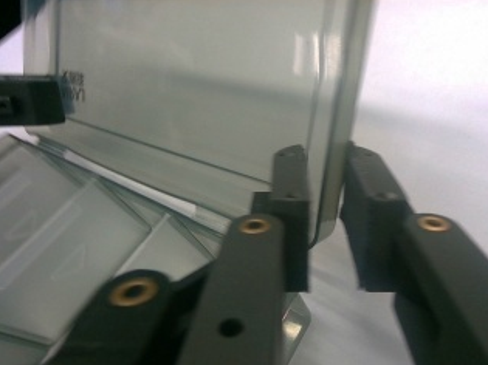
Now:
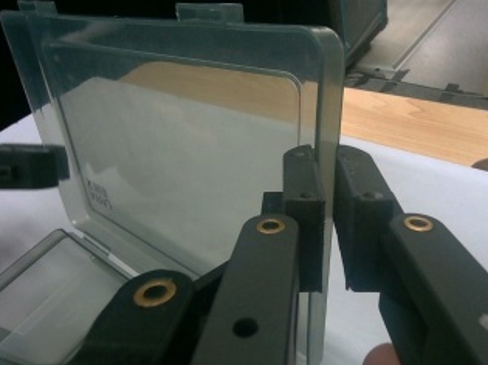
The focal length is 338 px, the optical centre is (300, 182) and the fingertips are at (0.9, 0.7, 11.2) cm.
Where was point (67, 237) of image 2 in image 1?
[20, 144]
